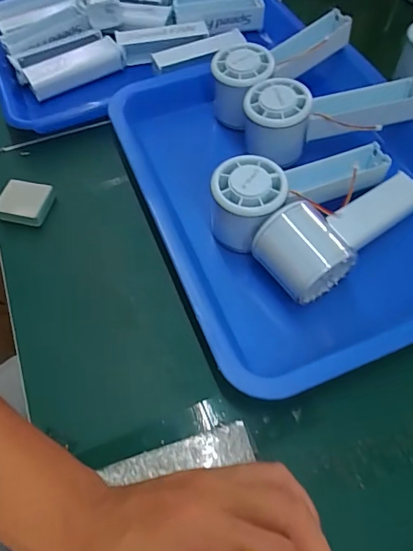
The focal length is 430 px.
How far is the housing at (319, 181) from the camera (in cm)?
35.1
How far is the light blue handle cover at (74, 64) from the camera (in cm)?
45.6
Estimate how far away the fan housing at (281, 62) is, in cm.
42.2
